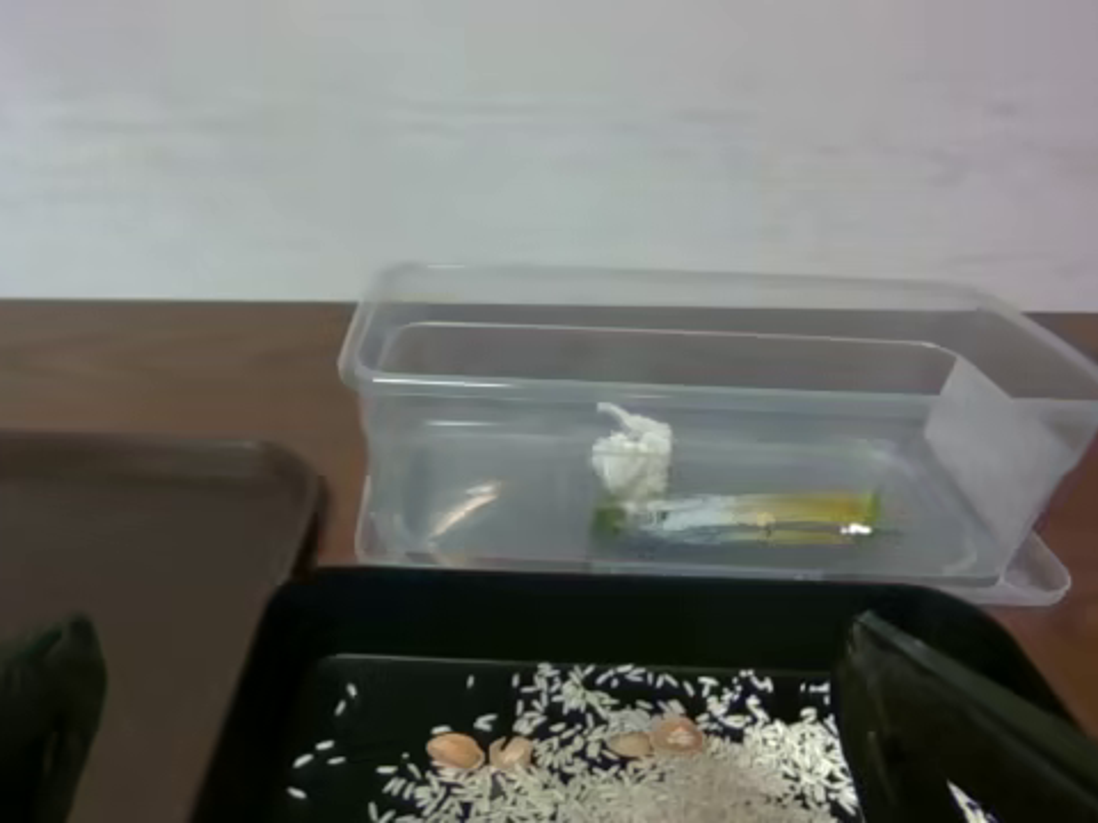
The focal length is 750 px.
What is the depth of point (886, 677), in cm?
8.0
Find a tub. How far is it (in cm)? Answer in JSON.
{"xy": [740, 435], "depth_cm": 34.6}
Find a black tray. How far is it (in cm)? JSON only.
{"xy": [422, 629], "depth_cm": 29.8}
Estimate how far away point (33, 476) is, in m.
0.40
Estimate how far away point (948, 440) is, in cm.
38.0
